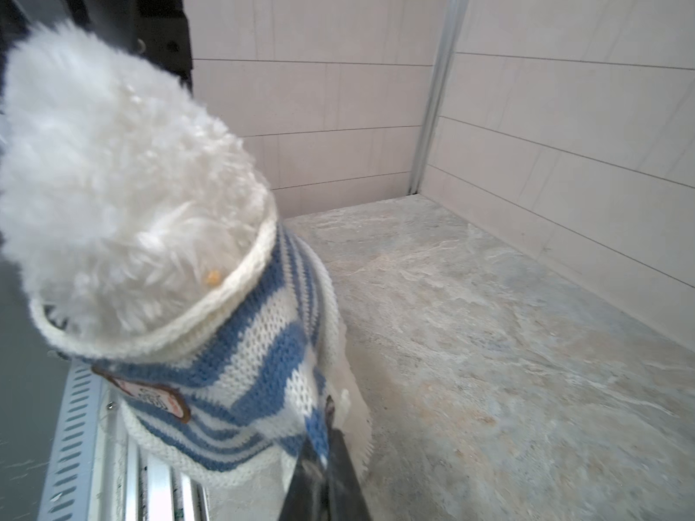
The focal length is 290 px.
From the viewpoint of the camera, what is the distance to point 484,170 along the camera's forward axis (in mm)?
779

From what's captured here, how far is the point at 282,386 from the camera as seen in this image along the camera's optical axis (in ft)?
0.258

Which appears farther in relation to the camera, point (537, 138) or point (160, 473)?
point (537, 138)

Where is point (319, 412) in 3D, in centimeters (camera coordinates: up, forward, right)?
(-3.9, 7.8, -0.8)

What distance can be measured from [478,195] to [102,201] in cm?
84.7

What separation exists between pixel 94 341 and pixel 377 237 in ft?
2.110

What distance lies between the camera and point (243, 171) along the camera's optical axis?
0.082 meters

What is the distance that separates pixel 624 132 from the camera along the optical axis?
0.561 metres

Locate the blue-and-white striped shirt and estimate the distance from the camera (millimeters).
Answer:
[239,374], 77 millimeters

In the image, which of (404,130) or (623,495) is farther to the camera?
(404,130)

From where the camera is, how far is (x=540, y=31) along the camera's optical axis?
0.642 m

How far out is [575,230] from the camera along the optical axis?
2.093 ft

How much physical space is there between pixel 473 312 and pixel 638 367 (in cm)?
22.5

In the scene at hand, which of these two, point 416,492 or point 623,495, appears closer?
point 416,492

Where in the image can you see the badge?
[150, 396]

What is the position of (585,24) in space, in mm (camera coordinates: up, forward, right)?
(378, 584, 402)

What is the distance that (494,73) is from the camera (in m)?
0.723

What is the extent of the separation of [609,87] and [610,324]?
37.6 centimetres

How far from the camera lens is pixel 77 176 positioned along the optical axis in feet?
0.199
